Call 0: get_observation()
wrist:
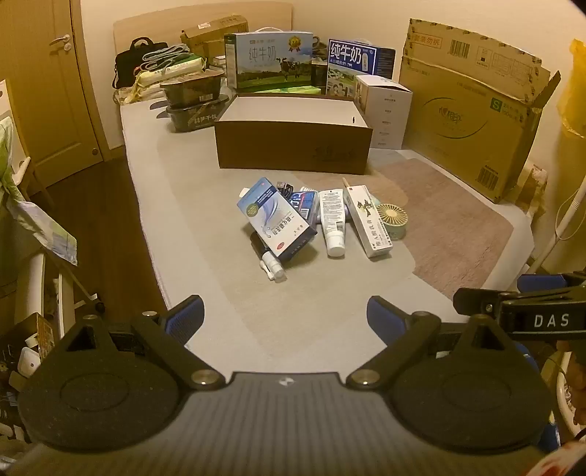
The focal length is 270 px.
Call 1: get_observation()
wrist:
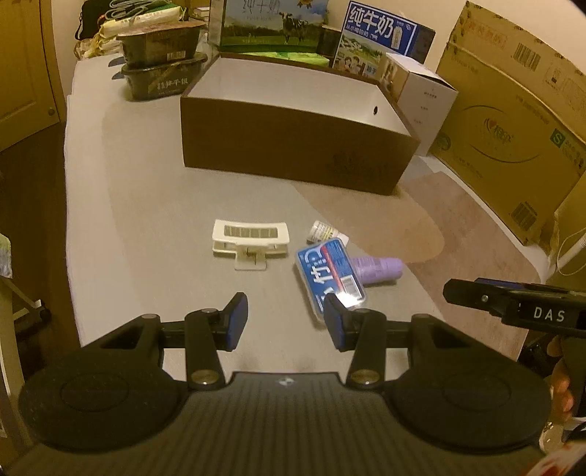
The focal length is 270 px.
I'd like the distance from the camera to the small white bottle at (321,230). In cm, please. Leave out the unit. 32.7
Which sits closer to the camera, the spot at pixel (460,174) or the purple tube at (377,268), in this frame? purple tube at (377,268)
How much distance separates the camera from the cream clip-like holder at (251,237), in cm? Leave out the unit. 30.2
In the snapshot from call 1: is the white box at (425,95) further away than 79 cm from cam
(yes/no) no
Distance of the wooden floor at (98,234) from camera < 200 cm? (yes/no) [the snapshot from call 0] yes
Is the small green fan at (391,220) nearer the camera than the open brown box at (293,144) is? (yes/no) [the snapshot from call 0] yes
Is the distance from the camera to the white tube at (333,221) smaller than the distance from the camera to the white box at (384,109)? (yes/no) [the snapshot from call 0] yes
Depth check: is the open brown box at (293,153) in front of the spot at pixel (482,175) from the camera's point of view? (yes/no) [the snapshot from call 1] yes
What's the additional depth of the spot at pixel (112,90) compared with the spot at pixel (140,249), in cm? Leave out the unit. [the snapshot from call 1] 24.2
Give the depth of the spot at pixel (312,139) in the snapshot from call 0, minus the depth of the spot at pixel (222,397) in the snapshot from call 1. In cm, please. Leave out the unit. 50.2
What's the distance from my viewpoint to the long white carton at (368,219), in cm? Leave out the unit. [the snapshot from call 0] 43.5
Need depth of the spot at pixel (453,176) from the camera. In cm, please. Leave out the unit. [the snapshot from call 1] 53.9
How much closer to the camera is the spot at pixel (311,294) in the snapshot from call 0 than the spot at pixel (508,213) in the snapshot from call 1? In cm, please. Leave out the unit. 7.9
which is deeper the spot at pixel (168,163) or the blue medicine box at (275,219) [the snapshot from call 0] spot at pixel (168,163)
